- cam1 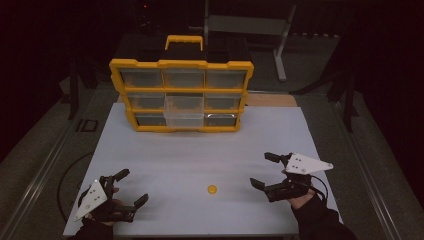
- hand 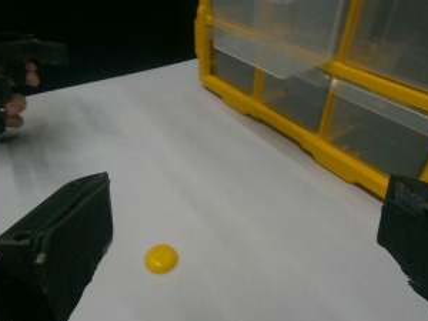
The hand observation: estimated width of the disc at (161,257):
1.1 in
